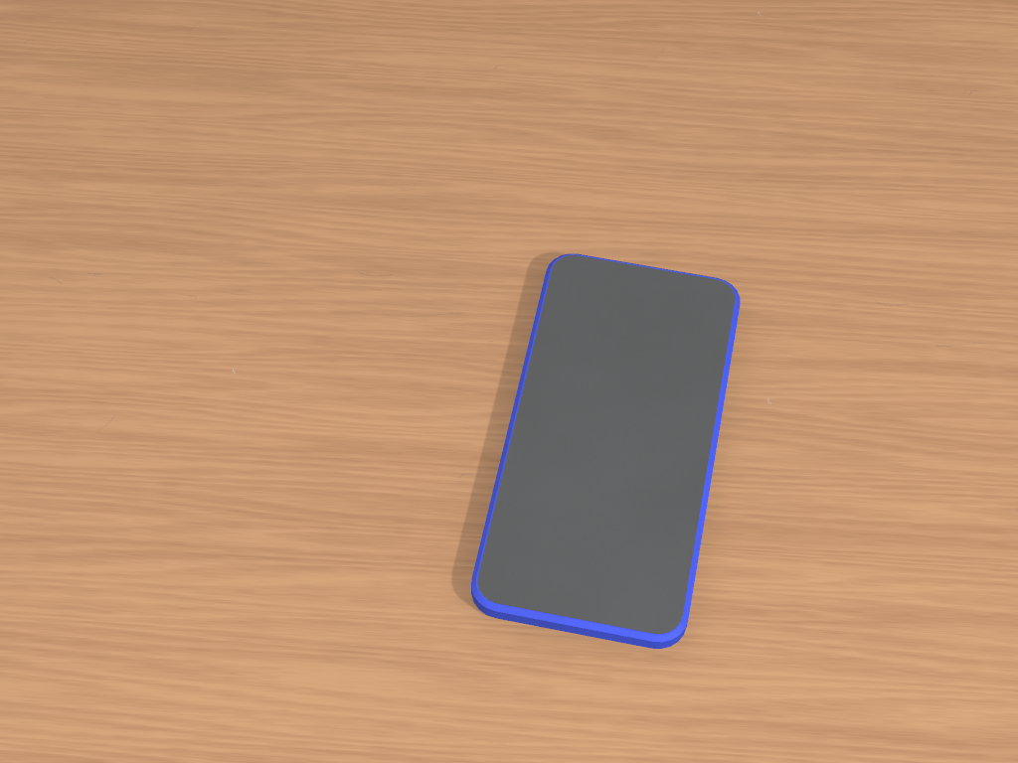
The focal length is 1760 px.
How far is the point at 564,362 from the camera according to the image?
599 millimetres

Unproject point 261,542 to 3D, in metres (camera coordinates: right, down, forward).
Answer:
(-0.080, 0.052, 0.569)

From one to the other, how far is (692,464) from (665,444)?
0.037 feet

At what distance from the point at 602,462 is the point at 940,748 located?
5.44 inches

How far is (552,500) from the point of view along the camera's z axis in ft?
1.870

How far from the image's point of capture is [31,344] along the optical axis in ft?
2.001

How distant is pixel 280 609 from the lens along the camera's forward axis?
0.556 metres

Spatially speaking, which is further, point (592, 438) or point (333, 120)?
point (333, 120)

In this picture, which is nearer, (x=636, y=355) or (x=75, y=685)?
(x=75, y=685)

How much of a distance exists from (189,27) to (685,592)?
30.8 cm

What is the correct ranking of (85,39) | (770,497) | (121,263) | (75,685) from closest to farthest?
(75,685) → (770,497) → (121,263) → (85,39)

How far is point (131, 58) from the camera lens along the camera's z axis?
684mm

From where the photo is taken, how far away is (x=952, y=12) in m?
0.704

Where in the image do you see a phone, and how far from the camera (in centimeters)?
(609, 453), 58.0 centimeters

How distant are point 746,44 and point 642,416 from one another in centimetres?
18.5

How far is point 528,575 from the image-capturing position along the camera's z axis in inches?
21.85

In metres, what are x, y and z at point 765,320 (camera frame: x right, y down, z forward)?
(0.090, -0.022, 0.620)

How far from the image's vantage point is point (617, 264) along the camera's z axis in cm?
62.2
